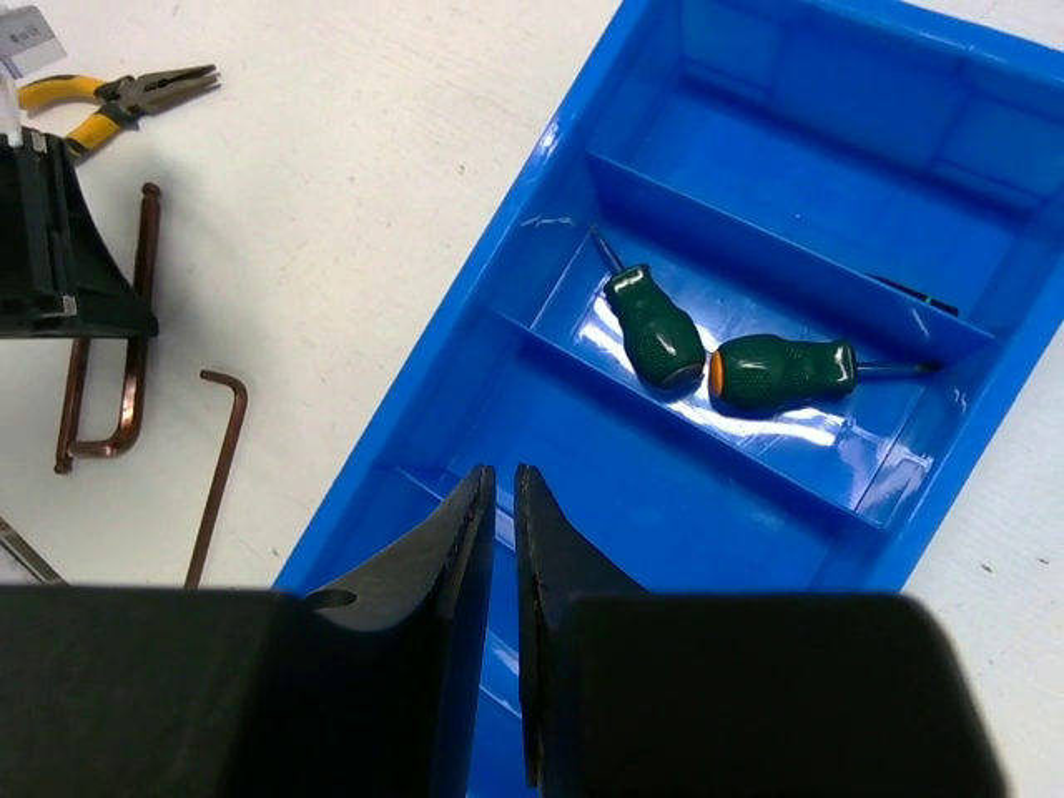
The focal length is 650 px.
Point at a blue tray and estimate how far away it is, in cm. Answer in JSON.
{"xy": [770, 150], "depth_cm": 32.4}
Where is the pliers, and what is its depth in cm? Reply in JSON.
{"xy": [130, 98], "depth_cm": 42.5}
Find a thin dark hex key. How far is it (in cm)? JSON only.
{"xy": [226, 381], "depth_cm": 38.6}
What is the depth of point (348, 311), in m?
0.376
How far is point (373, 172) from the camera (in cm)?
38.4
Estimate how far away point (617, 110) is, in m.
0.292
